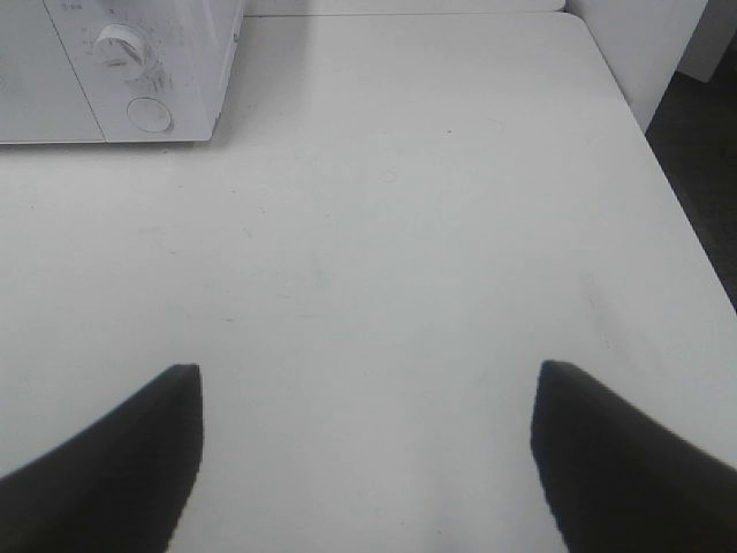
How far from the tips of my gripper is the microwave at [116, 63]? approx. 41 cm
